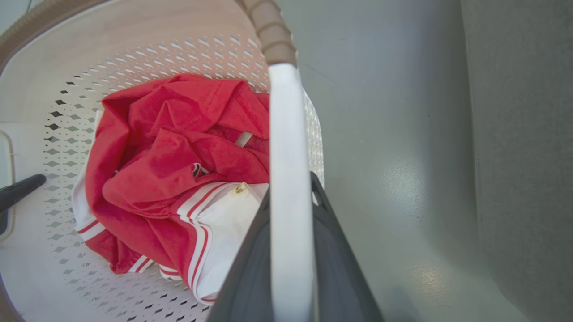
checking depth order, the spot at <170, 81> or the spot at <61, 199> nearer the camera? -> the spot at <170, 81>
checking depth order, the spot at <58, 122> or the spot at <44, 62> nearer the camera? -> the spot at <44, 62>
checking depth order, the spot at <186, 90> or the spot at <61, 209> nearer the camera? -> the spot at <186, 90>
